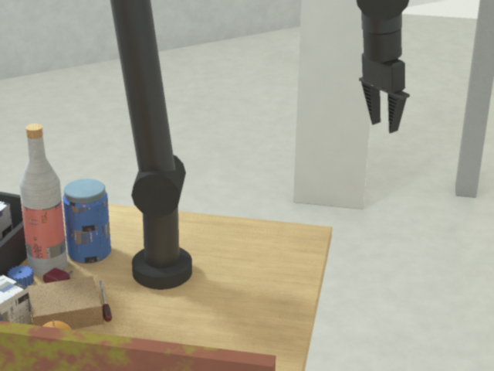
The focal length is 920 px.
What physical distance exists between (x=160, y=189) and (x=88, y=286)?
0.225 m

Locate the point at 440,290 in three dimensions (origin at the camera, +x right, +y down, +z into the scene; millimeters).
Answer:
(652, 353, 3108)

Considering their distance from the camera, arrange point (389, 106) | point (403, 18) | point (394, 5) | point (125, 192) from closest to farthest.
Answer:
point (394, 5)
point (389, 106)
point (125, 192)
point (403, 18)

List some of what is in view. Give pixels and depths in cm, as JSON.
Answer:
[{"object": "bottle", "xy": [42, 208], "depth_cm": 173.0}, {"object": "plug", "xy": [56, 275], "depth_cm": 175.7}]

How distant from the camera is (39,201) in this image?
1722 millimetres

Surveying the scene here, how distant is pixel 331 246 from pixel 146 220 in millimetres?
1705

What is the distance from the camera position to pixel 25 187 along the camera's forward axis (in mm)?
1717

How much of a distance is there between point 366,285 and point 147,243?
59.71 inches

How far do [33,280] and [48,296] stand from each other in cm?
12.7

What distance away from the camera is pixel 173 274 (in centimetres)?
175.1

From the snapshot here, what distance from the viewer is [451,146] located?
162.43 inches

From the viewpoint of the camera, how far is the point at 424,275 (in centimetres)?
318.7

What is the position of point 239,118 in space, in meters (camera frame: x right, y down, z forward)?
(-0.035, -0.317, 4.372)

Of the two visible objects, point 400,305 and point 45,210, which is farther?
point 400,305

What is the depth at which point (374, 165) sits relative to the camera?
3949mm

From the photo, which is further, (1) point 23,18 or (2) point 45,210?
(1) point 23,18

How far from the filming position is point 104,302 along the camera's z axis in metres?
1.706

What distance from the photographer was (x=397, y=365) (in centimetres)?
274.9
